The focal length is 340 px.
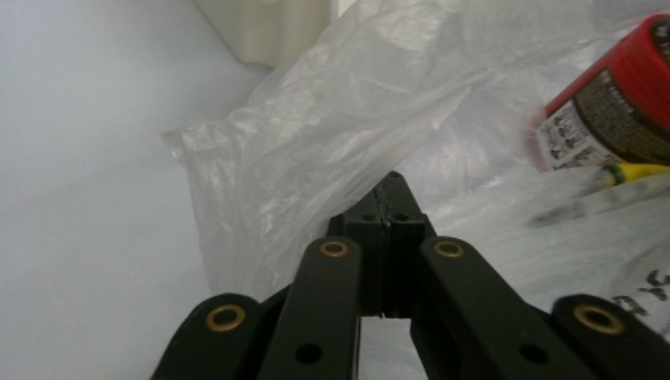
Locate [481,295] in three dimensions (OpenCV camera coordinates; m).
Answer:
(0.026, 0.018, 0.060)

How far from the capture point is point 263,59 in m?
0.179

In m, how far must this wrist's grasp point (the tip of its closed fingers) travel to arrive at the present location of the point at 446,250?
0.041

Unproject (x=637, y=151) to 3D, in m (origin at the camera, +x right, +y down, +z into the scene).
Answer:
(0.139, -0.018, 0.157)

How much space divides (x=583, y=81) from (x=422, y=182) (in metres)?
0.102

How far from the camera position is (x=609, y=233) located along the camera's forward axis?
154 millimetres

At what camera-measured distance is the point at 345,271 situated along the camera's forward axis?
0.223 feet

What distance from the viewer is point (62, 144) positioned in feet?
0.497

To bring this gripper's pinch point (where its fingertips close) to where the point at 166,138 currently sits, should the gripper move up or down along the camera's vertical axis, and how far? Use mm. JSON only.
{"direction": "up", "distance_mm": 27}

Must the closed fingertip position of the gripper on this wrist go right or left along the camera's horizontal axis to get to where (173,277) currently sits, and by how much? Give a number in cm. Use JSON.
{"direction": "left", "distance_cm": 7.4}

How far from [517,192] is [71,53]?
0.236m

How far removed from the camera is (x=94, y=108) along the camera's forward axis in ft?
0.534

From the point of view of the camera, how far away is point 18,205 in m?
0.136

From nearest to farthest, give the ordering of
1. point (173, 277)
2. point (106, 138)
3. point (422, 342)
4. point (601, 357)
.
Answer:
point (601, 357)
point (422, 342)
point (173, 277)
point (106, 138)

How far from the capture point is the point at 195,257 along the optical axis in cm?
13.8

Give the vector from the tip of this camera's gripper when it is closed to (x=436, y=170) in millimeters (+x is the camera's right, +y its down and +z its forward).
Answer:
(39, -12, 53)

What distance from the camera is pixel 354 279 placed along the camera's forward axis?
0.216ft

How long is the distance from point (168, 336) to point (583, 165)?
20.8 cm

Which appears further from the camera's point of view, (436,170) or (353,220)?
(436,170)

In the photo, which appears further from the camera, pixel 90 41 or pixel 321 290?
pixel 90 41

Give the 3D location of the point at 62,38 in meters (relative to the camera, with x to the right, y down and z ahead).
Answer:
(-0.142, -0.079, 0.177)

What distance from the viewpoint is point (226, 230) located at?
0.134 m

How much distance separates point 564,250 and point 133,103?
0.210 metres

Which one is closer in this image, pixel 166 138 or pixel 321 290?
pixel 321 290

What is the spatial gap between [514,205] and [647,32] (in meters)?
0.094

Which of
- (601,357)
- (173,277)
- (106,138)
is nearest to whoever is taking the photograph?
(601,357)

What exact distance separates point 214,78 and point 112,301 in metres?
0.118
